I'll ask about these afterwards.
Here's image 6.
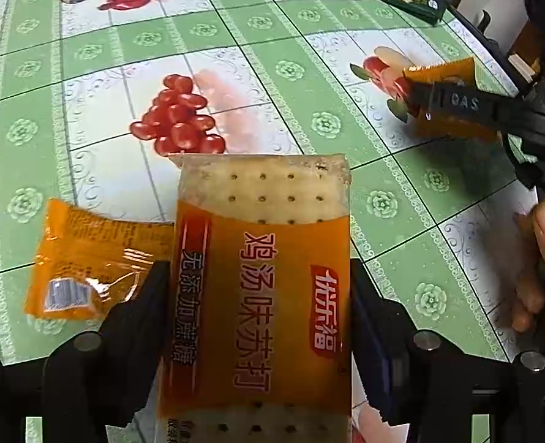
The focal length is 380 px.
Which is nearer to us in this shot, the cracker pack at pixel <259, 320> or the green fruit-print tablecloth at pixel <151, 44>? The cracker pack.
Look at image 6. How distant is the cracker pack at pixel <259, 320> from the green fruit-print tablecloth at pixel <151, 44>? 25.0 cm.
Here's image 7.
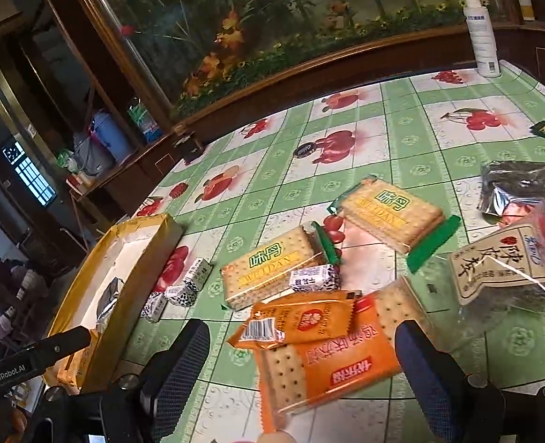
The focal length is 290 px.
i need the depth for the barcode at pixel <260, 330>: 17.9 cm.
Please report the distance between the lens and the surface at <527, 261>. 10.9 cm.
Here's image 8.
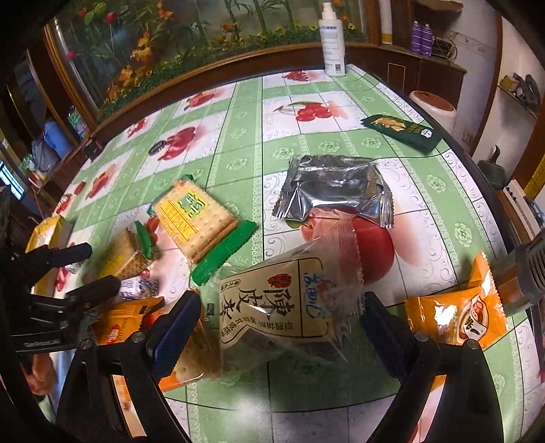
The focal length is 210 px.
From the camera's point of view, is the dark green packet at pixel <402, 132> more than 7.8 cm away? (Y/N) Y.
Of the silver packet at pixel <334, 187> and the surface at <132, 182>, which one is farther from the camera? The surface at <132, 182>.
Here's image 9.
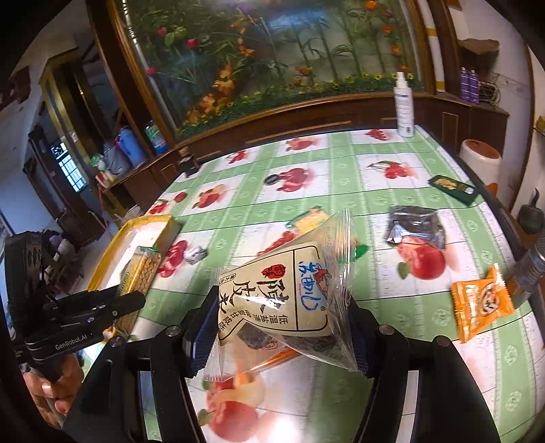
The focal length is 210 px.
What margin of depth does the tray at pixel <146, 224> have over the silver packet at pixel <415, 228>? 22.4 cm.
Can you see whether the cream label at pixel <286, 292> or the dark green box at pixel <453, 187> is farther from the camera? The dark green box.
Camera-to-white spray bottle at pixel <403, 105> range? 37.0 cm.
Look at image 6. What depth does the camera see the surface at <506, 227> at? 24.2 cm.
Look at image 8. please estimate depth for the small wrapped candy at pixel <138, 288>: 13.8 cm.
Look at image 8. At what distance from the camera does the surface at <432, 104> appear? 64.4 cm.
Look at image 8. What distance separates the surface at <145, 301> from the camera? 13.4 cm.
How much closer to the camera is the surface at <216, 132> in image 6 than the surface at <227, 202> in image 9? 20.2 cm.
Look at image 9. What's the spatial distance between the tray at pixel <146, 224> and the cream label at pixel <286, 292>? 48.9 cm.
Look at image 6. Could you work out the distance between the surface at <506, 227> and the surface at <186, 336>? 24.4 cm.
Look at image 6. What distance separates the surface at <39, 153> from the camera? 20.3 cm.
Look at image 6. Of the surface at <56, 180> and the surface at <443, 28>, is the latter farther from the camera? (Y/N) Y.
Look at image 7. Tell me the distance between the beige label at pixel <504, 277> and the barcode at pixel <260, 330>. 15.3 cm.
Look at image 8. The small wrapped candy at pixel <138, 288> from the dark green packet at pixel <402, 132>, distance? 30.0 cm.
